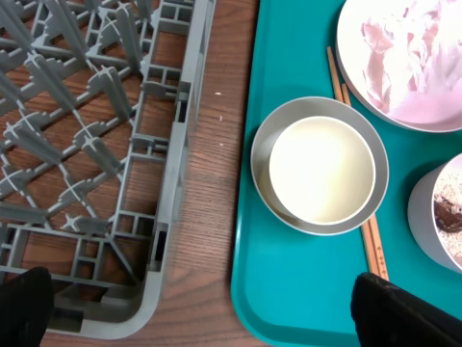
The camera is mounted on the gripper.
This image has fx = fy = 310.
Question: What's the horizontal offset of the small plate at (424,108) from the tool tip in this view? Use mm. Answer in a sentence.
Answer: Measured left/right from the fingertips, the small plate at (424,108) sits 232 mm right.

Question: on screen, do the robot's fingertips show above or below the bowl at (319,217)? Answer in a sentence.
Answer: The robot's fingertips appear below the bowl at (319,217) in the 2D image.

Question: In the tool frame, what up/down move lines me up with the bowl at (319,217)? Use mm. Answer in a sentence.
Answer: The up/down offset of the bowl at (319,217) from the tool axis, in gripper coordinates, is 49 mm down.

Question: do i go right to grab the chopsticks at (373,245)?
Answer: yes

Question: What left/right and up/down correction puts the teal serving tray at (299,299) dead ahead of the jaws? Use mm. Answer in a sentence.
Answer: The gripper is lined up with the teal serving tray at (299,299) once it moves 89 mm right and 157 mm down.

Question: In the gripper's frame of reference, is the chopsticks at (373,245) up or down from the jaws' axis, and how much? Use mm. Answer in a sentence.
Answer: The gripper's vertical error to the chopsticks at (373,245), expressed in its own frame, is 119 mm down.

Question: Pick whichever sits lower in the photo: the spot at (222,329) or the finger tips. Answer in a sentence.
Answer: In the photo, the spot at (222,329) appears lower than the finger tips.

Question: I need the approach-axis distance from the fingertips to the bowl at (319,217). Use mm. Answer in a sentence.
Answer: The fingertips would draw level with the bowl at (319,217) after a forward move of 109 mm.

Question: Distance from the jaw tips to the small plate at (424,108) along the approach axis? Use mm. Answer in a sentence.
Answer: In the gripper's forward direction, the gap from the tips to the small plate at (424,108) measures 253 mm.

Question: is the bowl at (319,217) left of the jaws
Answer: no

